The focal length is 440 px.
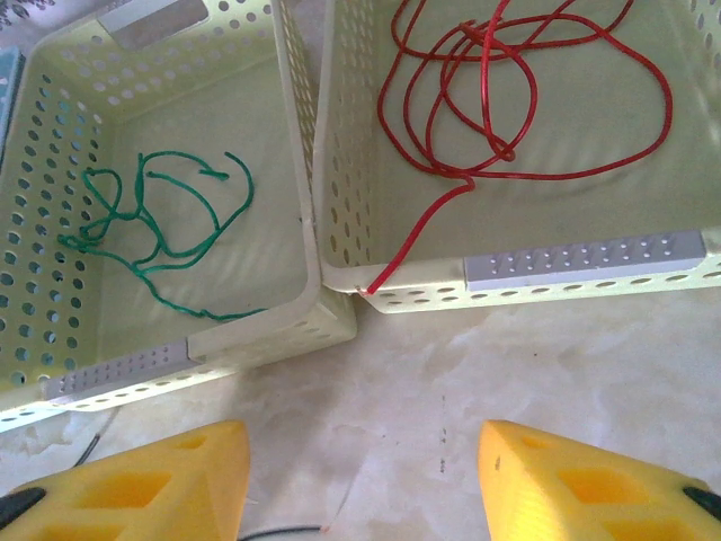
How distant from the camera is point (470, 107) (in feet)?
0.964

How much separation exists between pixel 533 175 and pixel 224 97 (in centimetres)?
26.4

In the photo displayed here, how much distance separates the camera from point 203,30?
1.148ft

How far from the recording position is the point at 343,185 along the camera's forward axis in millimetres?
229

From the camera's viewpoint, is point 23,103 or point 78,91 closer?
point 23,103

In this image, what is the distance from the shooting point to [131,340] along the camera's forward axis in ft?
1.001

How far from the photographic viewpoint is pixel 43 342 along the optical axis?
276mm

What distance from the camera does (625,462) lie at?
0.071 meters

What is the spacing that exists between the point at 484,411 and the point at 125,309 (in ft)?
0.833

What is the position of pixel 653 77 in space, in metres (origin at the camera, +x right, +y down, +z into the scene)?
(0.175, -0.118, 0.262)

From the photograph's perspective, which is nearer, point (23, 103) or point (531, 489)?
point (531, 489)

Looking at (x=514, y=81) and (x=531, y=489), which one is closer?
(x=531, y=489)

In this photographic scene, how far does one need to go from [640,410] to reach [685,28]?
22.2cm

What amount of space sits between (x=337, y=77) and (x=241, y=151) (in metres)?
0.130

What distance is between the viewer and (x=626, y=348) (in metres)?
0.215

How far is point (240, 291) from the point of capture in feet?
0.961

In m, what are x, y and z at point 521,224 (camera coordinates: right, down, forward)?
(0.092, -0.029, 0.253)
